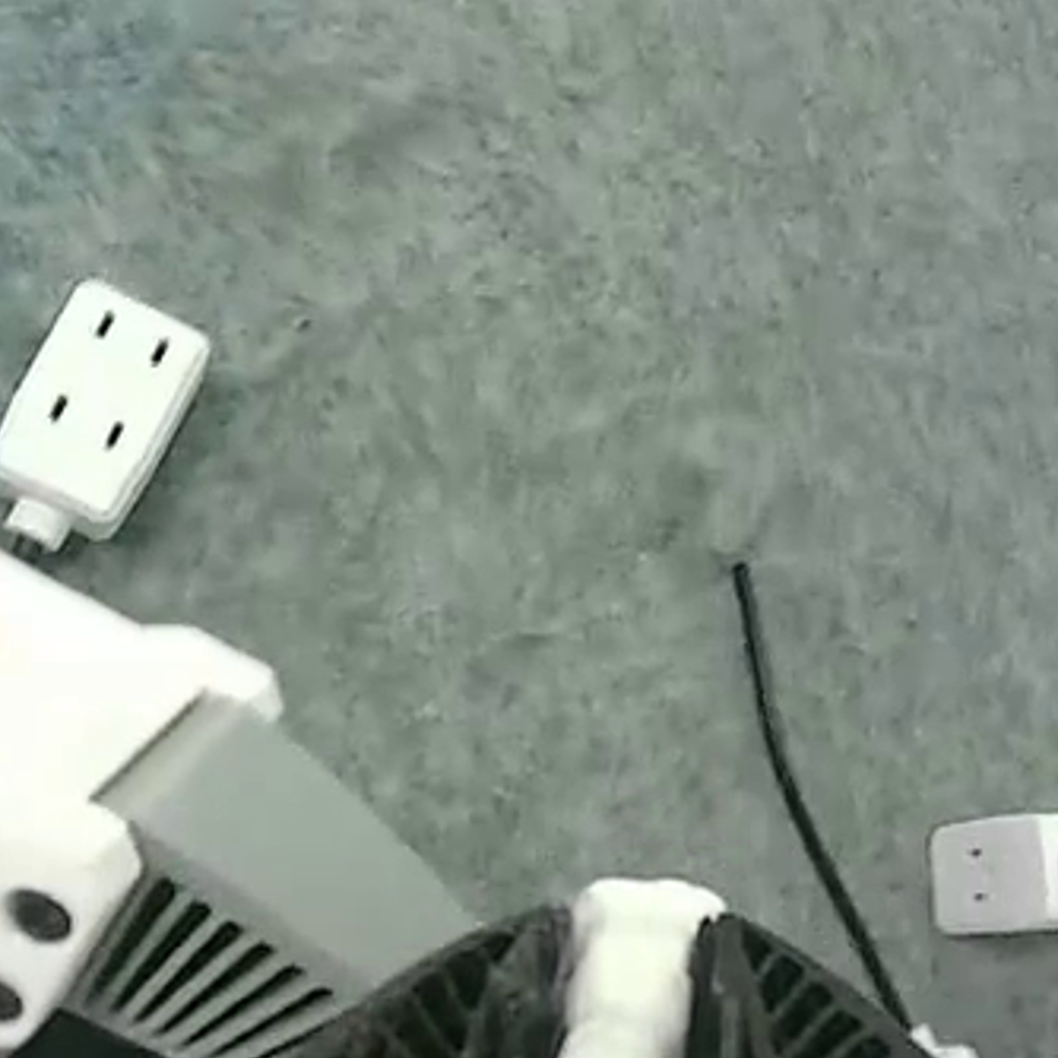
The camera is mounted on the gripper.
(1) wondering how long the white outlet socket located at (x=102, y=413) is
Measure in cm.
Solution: 5.6
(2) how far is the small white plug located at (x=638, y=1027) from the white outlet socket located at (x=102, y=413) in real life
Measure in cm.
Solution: 24.1
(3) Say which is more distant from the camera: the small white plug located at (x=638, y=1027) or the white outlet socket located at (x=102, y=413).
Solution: white outlet socket
